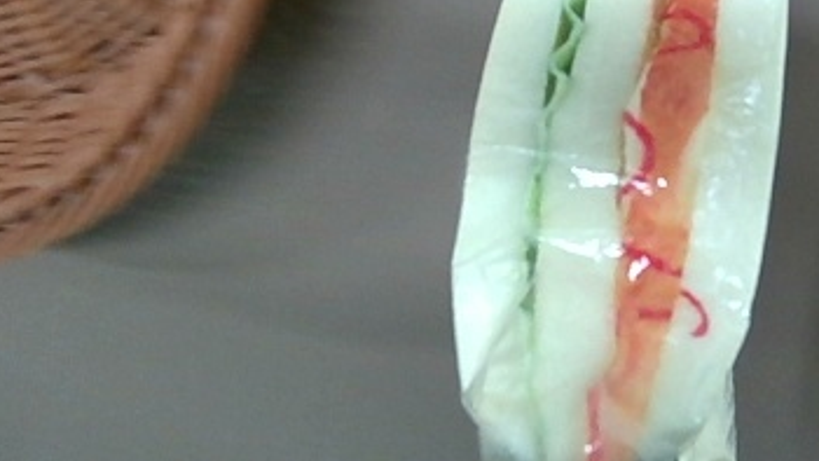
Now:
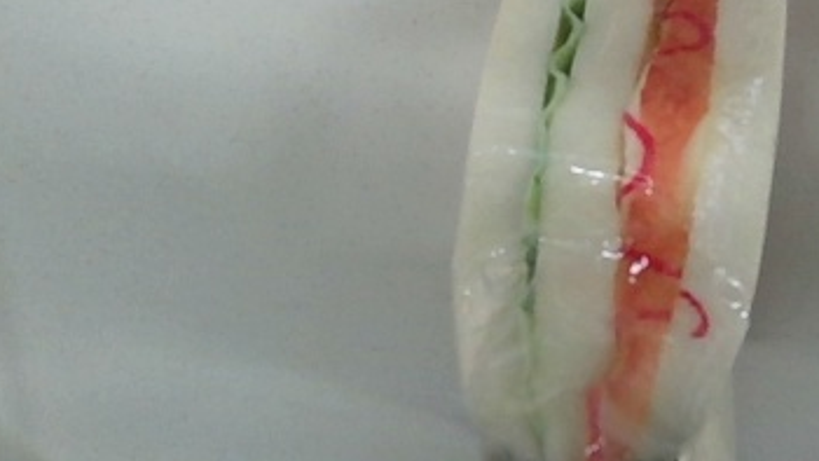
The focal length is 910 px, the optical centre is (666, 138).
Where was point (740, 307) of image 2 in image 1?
moved
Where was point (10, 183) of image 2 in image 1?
out of view
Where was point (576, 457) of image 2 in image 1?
moved
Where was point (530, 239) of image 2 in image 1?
moved
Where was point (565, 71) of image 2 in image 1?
moved
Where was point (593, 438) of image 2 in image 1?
moved
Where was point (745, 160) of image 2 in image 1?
moved
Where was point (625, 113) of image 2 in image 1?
moved
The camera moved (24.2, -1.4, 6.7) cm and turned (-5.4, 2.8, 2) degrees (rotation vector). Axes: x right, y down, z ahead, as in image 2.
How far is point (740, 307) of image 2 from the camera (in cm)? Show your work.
Match in image 1: it moved, so can't triangulate
Depth: about 12.9 cm
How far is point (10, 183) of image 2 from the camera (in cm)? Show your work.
Match in image 1: out of view, so can't triangulate
Depth: about 22.6 cm
